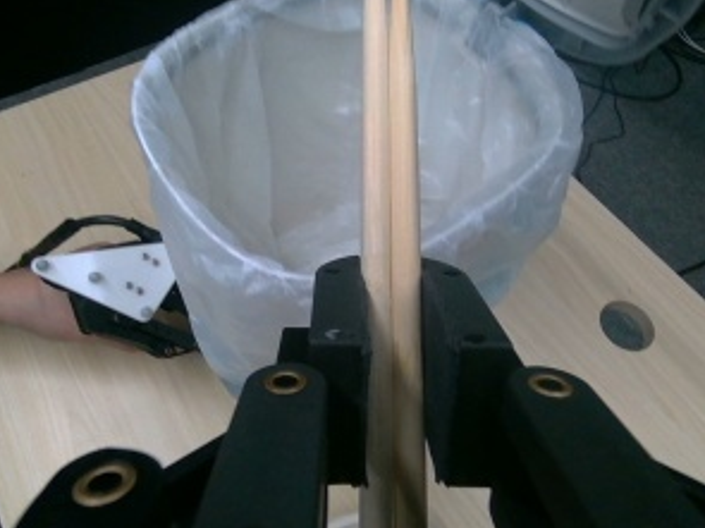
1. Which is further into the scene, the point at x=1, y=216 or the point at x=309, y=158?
the point at x=1, y=216
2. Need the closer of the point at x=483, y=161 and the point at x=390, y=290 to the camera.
the point at x=390, y=290
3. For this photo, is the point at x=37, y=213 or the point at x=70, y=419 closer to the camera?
the point at x=70, y=419
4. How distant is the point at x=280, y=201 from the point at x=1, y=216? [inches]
11.2 inches
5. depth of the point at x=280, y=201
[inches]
17.0 inches
